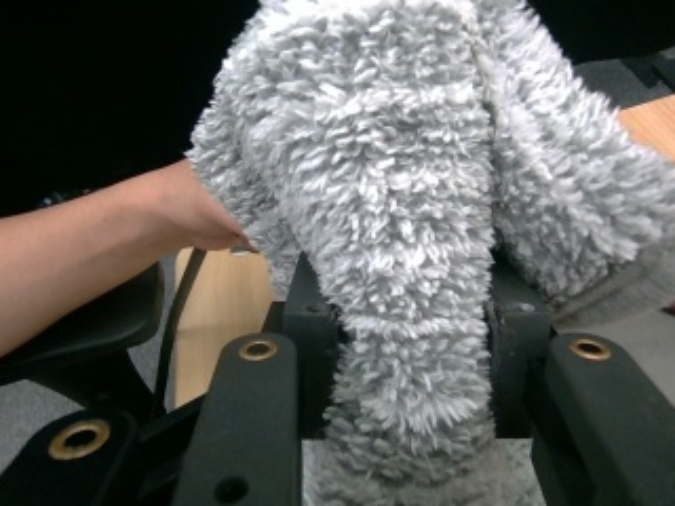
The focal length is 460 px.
Please tell me whether point <323, 140> or the chair armrest at <49, 340> is farther from the camera. The chair armrest at <49, 340>.
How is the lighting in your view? Bright foreground, very dark background
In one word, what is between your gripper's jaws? Cloth
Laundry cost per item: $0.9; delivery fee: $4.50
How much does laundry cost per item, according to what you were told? Laundry costs $0.9 per item.
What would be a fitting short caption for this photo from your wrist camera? Gripping fluffy fabric beside a person's arm
Which sits in front relative to the camera, point <195, 270> or the cloth at <410, 190>? The cloth at <410, 190>.
Point <538, 351> further away than point <58, 397>? Answer yes or no. No.
